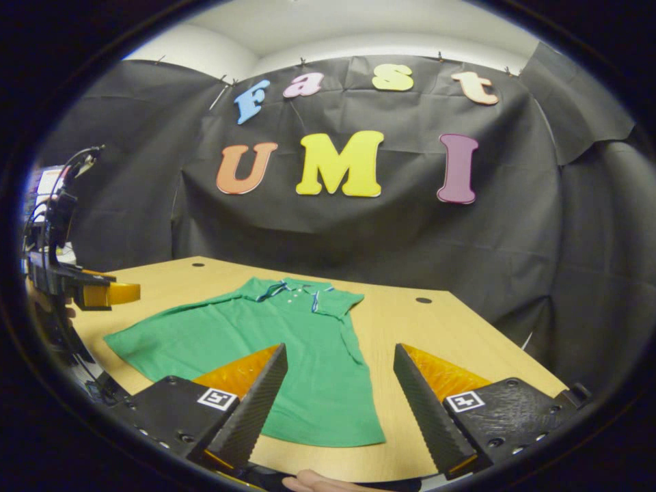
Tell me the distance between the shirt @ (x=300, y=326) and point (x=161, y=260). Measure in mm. 950 mm.
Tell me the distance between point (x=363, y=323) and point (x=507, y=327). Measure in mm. 635 mm.
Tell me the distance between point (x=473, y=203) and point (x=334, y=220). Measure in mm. 532 mm.
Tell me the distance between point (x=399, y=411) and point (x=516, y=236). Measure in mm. 781 mm.
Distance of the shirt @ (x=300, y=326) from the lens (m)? 0.41 m.
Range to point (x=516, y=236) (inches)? 23 in.
